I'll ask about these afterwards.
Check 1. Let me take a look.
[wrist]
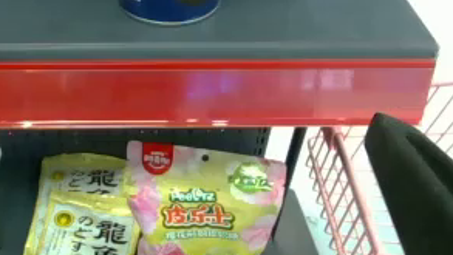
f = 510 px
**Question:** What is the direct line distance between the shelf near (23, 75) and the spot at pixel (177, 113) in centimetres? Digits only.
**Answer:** 9.3

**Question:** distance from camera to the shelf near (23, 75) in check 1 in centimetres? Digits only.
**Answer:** 27.8

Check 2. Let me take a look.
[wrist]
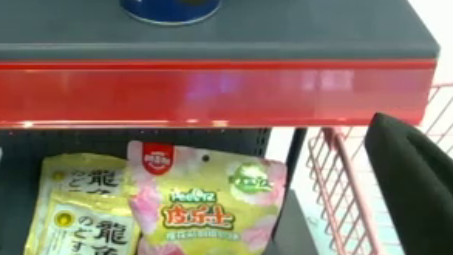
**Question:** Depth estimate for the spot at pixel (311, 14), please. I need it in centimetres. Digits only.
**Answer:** 33.6

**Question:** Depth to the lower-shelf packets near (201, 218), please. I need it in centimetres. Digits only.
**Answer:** 55.8

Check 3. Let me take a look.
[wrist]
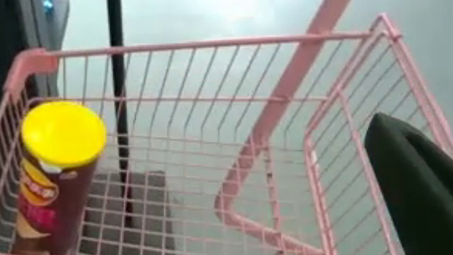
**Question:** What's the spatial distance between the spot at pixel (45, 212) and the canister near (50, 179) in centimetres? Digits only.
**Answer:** 4.9

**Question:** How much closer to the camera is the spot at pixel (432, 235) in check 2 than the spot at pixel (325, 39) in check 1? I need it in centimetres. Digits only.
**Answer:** 21.2

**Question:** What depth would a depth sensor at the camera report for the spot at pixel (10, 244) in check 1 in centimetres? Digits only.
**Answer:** 63.3

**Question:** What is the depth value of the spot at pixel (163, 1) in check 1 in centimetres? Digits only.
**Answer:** 30.2

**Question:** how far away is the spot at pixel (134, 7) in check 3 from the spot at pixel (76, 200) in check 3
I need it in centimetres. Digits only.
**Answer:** 173.0

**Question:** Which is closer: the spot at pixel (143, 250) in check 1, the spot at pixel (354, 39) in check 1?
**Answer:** spot at pixel (354, 39) in check 1

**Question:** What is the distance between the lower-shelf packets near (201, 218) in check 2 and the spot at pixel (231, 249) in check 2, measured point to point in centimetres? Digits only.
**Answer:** 5.3

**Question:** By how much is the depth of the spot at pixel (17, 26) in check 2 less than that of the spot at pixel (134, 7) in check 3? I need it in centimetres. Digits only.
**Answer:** 174.9

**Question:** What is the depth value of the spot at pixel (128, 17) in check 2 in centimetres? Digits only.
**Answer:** 31.6

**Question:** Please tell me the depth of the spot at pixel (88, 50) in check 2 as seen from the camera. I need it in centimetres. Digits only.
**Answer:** 28.8

